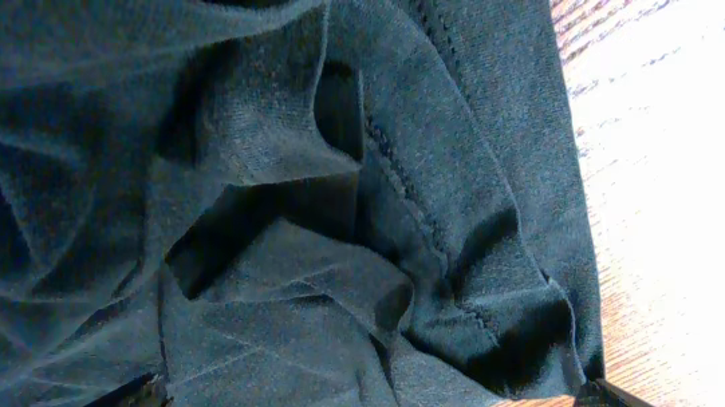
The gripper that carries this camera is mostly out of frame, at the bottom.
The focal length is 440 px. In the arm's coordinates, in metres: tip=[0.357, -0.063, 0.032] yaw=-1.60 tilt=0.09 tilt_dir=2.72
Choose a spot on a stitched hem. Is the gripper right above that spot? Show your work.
Stitched hem: at (416, 228)
Where the gripper would land: (375, 315)
Error right in the image: about 0.010 m
Error up in the image: about 0.025 m
Image right, in the arm's axes = (cos(yaw), sin(yaw)) = (cos(-1.60), sin(-1.60)) = (-0.029, -1.000)
Image up, in the arm's axes = (-sin(yaw), cos(yaw)) = (1.000, -0.029)
Move = error right * image right + error up * image up = 0.010 * (-0.029, -1.000) + 0.025 * (1.000, -0.029) = (0.025, -0.011) m
New position = tip + move = (0.357, -0.063) + (0.025, -0.011) = (0.382, -0.074) m
Distance to move = sqrt(0.025^2 + (-0.011)^2) = 0.027 m
Lined up (within 0.02 m)? 0.027 >= 0.02, so no
